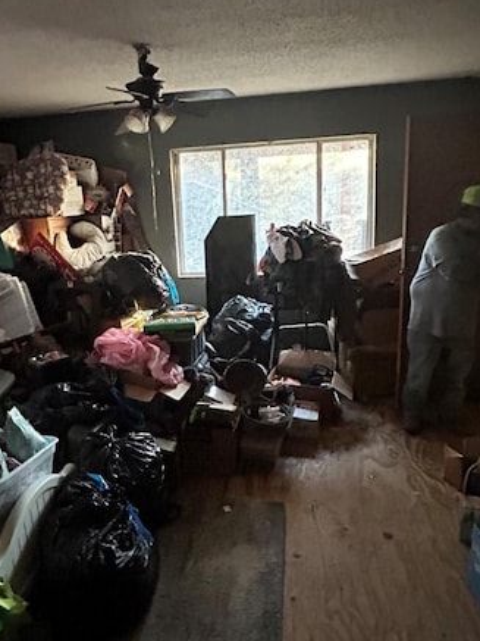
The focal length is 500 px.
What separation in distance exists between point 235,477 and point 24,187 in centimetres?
273

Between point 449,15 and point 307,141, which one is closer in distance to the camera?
point 449,15

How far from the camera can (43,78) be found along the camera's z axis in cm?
314

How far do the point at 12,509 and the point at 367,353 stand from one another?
259cm

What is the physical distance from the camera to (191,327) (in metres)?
3.05

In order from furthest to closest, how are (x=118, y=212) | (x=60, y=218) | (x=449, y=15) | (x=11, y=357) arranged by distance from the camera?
1. (x=118, y=212)
2. (x=60, y=218)
3. (x=11, y=357)
4. (x=449, y=15)

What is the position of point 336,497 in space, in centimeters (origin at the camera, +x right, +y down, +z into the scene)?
(45, 88, 257)

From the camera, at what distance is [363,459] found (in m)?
2.93

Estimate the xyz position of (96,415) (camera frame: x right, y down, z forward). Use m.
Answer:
(-0.75, 0.48, 2.47)

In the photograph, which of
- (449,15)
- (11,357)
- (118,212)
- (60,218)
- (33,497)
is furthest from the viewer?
(118,212)

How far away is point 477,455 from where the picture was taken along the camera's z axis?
8.90 feet

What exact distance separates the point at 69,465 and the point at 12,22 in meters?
1.97

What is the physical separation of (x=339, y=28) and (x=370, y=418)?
228 cm

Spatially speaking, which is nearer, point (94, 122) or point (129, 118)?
point (129, 118)

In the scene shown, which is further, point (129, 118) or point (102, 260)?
point (102, 260)

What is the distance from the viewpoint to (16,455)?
6.39 feet

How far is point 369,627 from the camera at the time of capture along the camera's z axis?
180 cm

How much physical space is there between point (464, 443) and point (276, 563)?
1.27 metres

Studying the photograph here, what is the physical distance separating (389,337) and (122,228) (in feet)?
8.14

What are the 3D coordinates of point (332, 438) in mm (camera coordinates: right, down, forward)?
(531, 723, 3159)

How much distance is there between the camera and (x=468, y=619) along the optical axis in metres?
1.86

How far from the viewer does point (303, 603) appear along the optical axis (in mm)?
1899

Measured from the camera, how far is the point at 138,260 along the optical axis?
12.0ft
